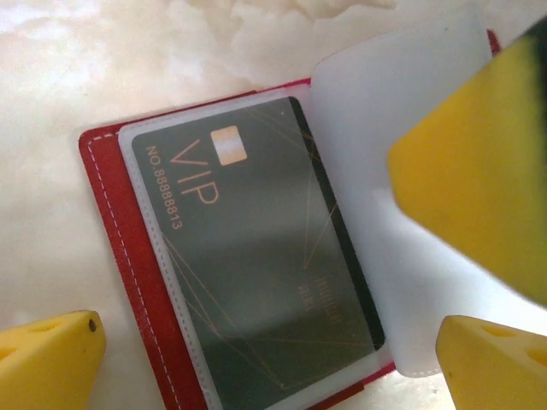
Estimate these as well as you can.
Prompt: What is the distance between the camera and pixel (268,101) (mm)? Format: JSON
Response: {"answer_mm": 110}

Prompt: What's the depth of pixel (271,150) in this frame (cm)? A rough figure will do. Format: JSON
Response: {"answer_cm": 11}

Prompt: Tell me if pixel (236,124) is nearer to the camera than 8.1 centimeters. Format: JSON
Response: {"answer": false}

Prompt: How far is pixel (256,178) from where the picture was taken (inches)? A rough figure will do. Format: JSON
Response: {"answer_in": 4}

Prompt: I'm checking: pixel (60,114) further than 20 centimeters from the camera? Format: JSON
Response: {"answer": false}

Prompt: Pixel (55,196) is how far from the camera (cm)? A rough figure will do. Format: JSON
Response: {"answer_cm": 10}

